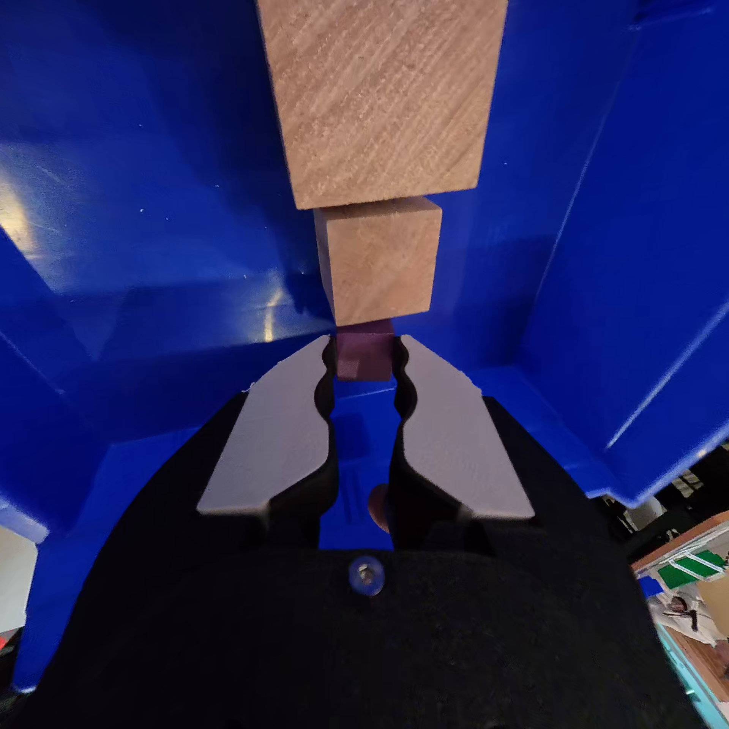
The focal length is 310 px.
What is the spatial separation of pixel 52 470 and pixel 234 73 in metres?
0.18

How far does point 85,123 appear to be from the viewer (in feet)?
0.31

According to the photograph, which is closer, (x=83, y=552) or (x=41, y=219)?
(x=41, y=219)

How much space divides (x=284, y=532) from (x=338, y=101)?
9.0 centimetres

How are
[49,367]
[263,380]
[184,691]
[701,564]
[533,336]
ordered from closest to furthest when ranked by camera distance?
[184,691]
[263,380]
[49,367]
[533,336]
[701,564]

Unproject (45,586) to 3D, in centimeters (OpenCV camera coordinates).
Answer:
(-14.0, 9.7, 13.4)

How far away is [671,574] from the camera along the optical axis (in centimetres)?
187.3

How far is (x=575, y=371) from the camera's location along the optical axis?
0.17m

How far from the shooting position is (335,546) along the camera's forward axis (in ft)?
0.47

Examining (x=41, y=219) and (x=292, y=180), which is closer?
(x=292, y=180)

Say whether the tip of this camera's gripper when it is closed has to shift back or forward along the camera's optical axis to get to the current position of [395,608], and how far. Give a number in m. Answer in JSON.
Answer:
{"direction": "back", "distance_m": 0.097}

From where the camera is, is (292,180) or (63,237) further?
(63,237)

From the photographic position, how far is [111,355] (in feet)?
0.48

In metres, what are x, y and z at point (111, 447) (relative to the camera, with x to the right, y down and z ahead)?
(-0.148, 0.049, 0.179)

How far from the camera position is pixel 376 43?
6.3 cm

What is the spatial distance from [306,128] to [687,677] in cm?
785.3

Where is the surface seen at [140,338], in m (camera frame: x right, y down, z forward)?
(-0.106, -0.012, 0.144)

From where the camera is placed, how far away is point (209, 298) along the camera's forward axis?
0.14 meters

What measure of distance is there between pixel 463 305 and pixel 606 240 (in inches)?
2.71

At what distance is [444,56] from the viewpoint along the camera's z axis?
0.218 feet

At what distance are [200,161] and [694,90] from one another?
0.17 m

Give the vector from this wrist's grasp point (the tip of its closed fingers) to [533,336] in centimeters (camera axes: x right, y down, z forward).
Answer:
(10.8, -0.7, 5.3)

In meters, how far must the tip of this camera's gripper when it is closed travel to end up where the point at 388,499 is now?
0.07

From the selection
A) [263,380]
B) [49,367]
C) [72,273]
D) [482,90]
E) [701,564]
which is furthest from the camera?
[701,564]

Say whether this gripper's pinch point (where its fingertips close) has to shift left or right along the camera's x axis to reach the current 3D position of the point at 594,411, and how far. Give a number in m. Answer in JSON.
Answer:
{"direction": "right", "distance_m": 0.124}

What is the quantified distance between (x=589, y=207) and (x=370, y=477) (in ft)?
0.56

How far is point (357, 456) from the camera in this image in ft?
0.57
